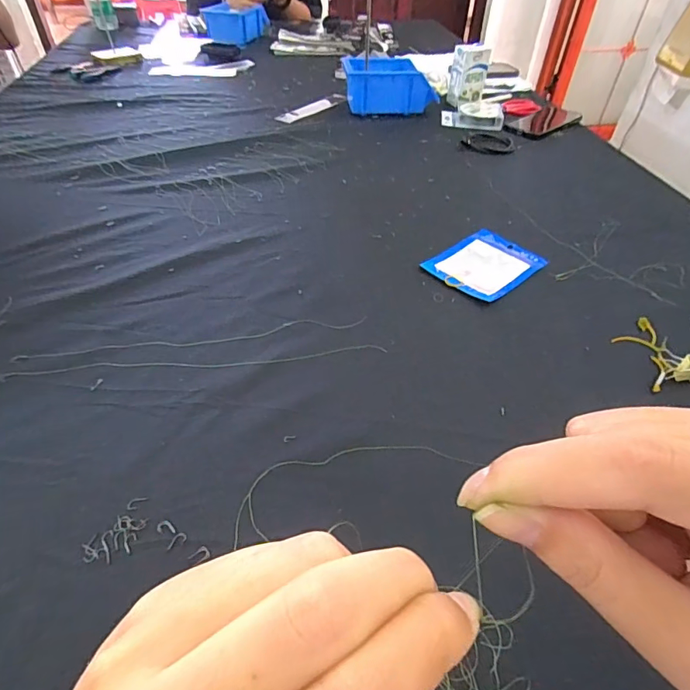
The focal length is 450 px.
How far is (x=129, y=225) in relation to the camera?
1.946 ft

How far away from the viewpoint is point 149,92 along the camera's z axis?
3.132ft

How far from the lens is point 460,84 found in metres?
0.92

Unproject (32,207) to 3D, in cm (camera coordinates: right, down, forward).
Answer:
(-41.9, -18.5, 61.1)

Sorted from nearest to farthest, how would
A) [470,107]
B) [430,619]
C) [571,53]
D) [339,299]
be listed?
[430,619], [339,299], [470,107], [571,53]

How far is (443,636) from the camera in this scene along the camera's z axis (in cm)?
8.8

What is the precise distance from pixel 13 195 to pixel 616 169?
90.6 centimetres

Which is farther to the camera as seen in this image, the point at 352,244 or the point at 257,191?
the point at 257,191

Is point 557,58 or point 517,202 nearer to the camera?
point 517,202

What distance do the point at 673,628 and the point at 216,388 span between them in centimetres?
36.0

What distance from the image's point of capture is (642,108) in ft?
5.02

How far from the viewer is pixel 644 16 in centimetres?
202.1

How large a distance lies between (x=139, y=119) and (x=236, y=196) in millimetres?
373

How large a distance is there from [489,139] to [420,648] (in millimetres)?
869

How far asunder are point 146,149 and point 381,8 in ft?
6.62

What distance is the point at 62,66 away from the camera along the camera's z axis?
1.06 meters

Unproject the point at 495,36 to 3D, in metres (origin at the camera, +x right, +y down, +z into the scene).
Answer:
(0.736, -1.508, 2.219)

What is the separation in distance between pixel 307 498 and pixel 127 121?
82.9cm

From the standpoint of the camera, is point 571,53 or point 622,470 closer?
point 622,470

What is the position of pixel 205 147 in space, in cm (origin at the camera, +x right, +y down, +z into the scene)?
(-23.5, -33.4, 76.9)

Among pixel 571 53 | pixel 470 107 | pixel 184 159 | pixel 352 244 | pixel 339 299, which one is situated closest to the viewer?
pixel 339 299

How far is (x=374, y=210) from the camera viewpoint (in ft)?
2.08

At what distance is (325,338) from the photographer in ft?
1.50
